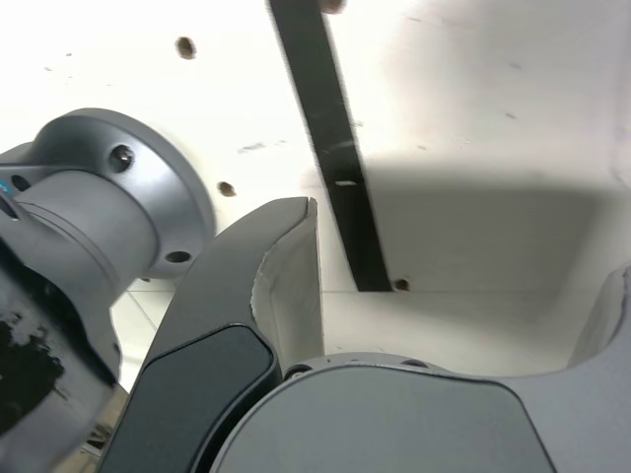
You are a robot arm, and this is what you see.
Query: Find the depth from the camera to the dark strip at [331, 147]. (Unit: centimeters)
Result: The range from the camera to the dark strip at [331, 147] is 16.6 centimeters.
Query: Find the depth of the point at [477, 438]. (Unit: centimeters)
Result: The range from the camera to the point at [477, 438] is 5.0 centimeters.
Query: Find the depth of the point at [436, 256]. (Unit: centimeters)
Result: The range from the camera to the point at [436, 256] is 18.6 centimeters.
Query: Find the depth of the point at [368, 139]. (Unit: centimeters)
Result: The range from the camera to the point at [368, 139] is 15.9 centimeters.
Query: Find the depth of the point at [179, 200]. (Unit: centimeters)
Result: The range from the camera to the point at [179, 200] is 19.2 centimeters.
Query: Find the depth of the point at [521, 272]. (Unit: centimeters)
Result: The range from the camera to the point at [521, 272] is 17.9 centimeters.
